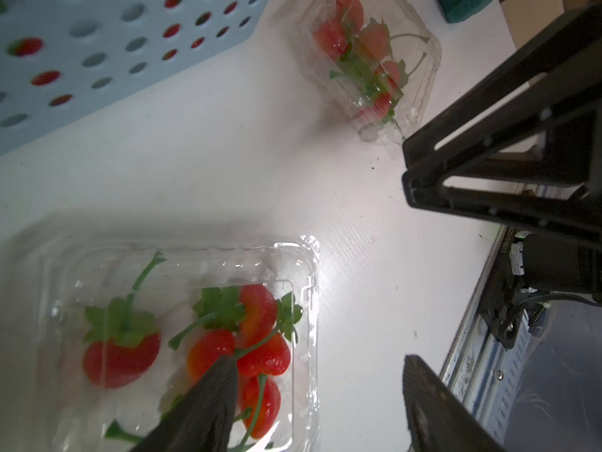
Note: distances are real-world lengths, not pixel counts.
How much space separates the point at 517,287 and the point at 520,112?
30.0 centimetres

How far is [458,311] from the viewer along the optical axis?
0.789ft

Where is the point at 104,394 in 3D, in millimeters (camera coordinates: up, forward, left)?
(-68, 115, 84)

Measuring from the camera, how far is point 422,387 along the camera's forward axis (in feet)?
0.246

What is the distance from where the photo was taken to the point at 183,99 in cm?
13.7

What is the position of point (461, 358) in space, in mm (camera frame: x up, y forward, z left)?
(-120, 234, -157)

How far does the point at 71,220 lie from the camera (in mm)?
114

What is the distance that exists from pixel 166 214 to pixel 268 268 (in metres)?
0.060

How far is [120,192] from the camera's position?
123 millimetres

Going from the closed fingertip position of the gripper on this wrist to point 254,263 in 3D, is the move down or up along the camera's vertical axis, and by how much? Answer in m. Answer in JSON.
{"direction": "up", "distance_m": 0.030}

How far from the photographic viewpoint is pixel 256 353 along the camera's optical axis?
0.472ft

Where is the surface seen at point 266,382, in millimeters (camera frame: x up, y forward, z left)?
(-83, 145, 19)

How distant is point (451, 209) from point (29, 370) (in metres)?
0.177

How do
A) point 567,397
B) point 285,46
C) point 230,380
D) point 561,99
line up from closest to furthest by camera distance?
point 561,99, point 230,380, point 285,46, point 567,397

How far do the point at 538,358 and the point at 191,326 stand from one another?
42.4 cm

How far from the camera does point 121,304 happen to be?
0.394 feet

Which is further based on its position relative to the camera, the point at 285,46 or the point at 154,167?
the point at 285,46

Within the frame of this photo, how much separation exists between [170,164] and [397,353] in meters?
0.202

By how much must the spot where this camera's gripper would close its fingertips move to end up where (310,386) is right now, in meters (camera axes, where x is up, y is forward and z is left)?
(-0.045, 0.065, 0.001)

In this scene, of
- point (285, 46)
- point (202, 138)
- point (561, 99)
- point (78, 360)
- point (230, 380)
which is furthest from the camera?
point (285, 46)

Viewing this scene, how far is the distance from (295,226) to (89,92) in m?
0.110

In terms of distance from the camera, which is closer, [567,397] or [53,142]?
[53,142]

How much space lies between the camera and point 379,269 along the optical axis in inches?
7.66

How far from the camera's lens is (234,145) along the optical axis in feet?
0.487

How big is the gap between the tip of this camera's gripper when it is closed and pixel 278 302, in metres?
0.063

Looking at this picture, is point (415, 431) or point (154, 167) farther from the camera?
point (154, 167)

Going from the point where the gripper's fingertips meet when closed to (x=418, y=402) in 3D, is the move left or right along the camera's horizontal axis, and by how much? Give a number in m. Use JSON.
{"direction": "right", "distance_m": 0.030}
